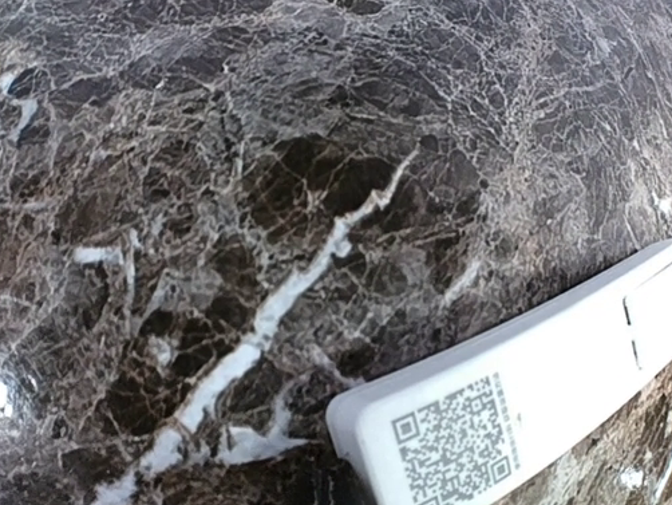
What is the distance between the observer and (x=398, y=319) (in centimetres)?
11.3

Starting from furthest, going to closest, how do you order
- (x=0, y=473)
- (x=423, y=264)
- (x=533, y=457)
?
(x=423, y=264), (x=533, y=457), (x=0, y=473)

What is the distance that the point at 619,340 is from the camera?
0.367 feet

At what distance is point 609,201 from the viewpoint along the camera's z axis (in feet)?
0.50

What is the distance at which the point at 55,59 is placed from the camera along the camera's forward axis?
0.313 ft

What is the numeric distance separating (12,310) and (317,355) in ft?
0.23

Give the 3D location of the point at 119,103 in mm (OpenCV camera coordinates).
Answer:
(-53, -36, 100)

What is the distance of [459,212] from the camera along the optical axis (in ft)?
0.41

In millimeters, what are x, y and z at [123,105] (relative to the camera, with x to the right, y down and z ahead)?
(-52, -36, 100)

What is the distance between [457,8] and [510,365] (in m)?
0.12

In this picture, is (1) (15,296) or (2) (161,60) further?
(2) (161,60)

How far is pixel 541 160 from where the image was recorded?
143mm

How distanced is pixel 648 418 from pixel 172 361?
0.17m

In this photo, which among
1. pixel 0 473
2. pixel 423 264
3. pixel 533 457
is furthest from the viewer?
pixel 423 264

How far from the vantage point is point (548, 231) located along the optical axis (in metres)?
0.14

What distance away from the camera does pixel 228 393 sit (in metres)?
0.10

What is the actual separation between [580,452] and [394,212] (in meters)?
0.10

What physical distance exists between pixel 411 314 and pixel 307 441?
0.04m

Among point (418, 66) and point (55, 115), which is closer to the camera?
point (55, 115)

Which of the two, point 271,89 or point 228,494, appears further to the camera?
point 271,89

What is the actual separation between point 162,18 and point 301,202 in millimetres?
64

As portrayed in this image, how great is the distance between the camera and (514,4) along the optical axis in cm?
15.9

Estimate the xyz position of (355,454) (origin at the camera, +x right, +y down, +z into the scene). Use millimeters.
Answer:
(4, 40, 85)
